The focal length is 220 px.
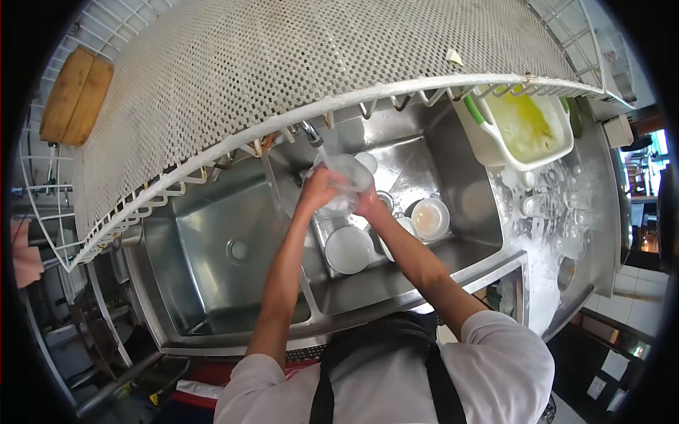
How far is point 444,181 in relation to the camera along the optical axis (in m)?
0.919

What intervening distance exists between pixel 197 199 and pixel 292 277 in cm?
64.9

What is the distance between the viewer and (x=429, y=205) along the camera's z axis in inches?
35.73

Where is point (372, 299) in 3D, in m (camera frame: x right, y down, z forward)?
(0.115, 0.318, 0.813)

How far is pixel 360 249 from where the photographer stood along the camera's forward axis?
35.45 inches

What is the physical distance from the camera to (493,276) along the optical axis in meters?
0.529

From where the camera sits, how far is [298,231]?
0.425 meters

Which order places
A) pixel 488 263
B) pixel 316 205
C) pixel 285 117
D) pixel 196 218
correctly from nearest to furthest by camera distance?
pixel 285 117 → pixel 316 205 → pixel 488 263 → pixel 196 218

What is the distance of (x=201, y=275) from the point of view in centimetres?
75.3

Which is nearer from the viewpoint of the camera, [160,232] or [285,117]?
[285,117]

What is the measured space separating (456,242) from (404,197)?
1.098 ft

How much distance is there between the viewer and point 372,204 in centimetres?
52.9

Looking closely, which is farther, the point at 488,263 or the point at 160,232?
the point at 160,232

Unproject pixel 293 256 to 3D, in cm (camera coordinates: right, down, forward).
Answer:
(-10.0, 7.5, 42.1)

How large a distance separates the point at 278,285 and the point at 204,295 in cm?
64.5

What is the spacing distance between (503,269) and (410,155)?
24.96 inches

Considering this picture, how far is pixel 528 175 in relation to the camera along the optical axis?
20.87 inches

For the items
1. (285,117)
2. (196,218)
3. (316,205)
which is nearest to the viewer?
(285,117)

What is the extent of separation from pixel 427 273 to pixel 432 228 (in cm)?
56.0

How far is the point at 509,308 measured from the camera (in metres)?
0.744

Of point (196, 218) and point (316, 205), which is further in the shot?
point (196, 218)

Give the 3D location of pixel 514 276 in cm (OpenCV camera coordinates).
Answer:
(60.7, 20.5, 57.3)

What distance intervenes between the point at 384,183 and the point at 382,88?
895mm
